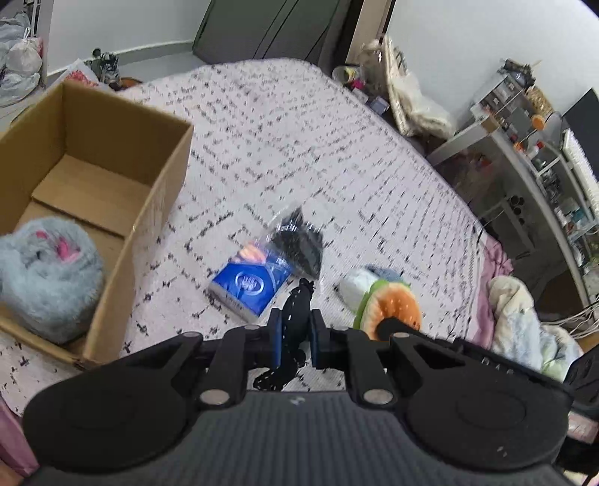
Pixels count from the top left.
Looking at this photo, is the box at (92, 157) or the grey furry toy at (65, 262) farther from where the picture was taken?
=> The box.
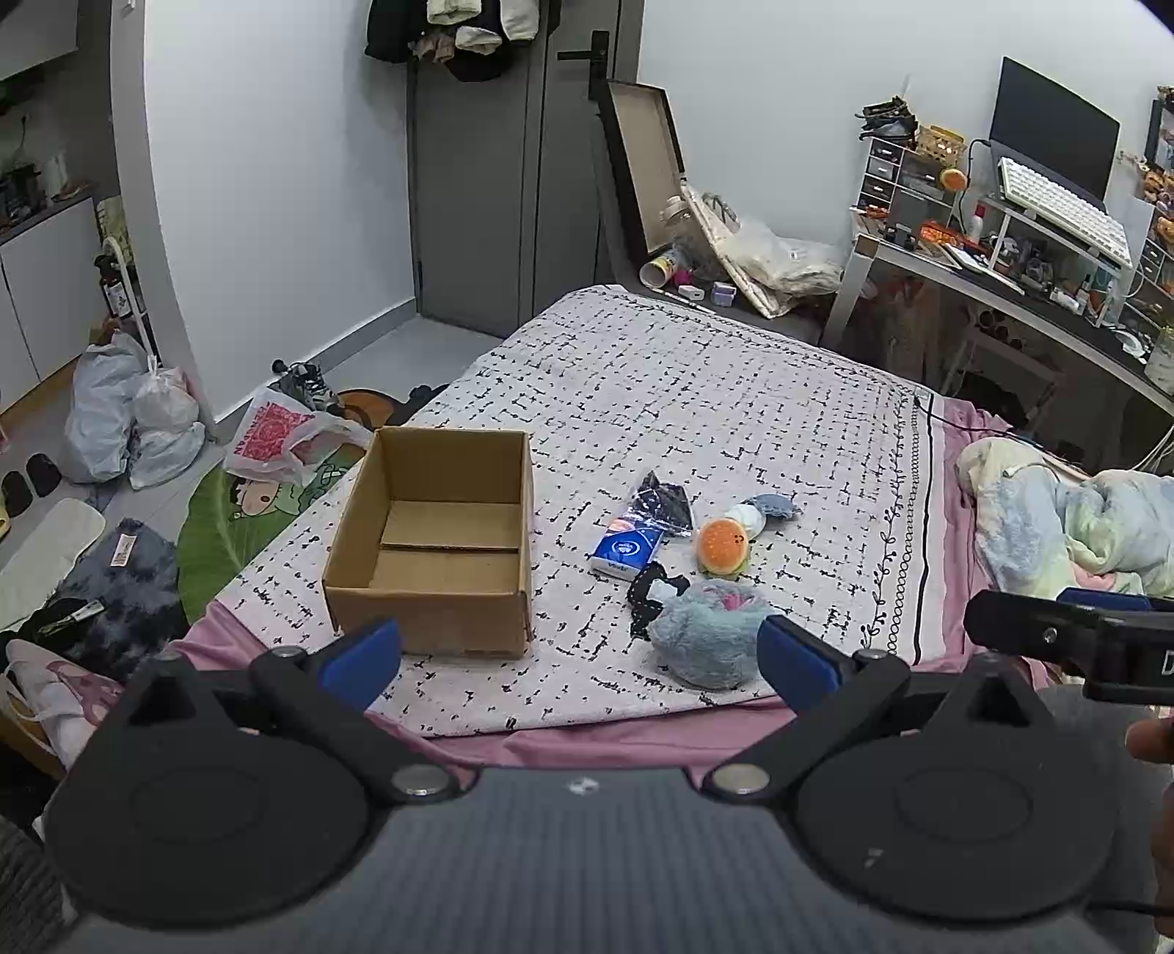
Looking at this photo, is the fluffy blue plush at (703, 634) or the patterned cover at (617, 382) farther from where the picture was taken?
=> The patterned cover.
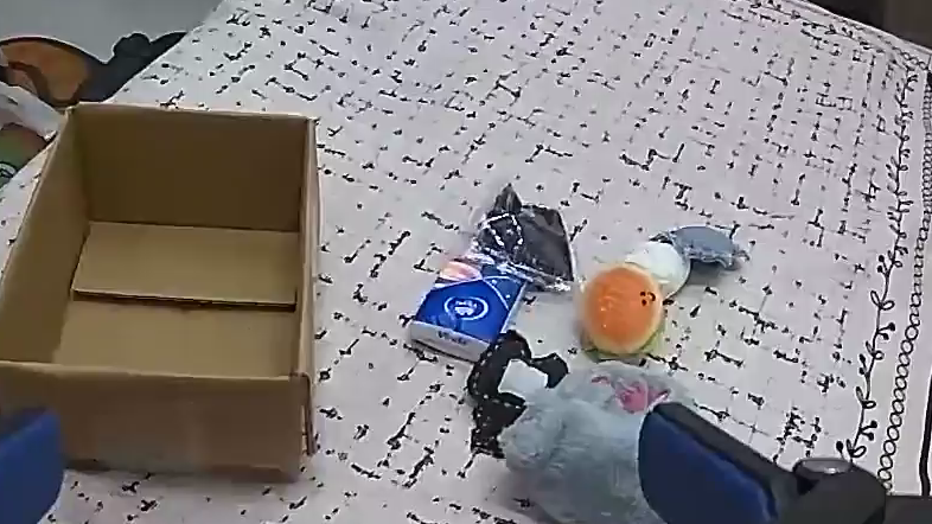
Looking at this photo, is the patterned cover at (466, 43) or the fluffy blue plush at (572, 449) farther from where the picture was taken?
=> The patterned cover.
